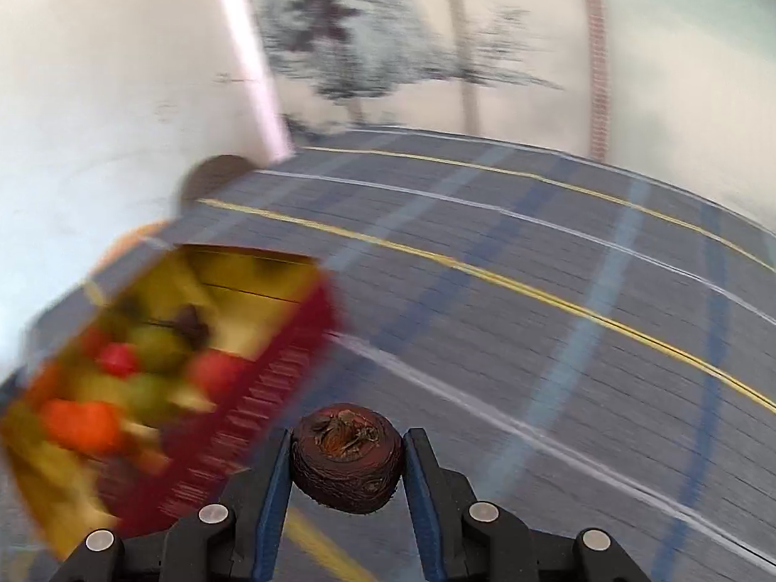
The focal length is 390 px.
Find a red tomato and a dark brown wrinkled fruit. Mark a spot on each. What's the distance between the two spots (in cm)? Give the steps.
Red tomato: at (117, 357), depth ~ 26.0 cm
Dark brown wrinkled fruit: at (347, 451), depth ~ 10.7 cm
Difference across the image ~ 17.8 cm
Depth difference = 26.0 - 10.7 = 15.3 cm
Distance = sqrt(difference across the image**2 + depth difference**2) = sqrt(17.8**2 + 15.3**2) = 23.5 cm
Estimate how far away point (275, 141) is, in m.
1.705
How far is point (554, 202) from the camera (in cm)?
34.5
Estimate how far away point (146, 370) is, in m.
0.267
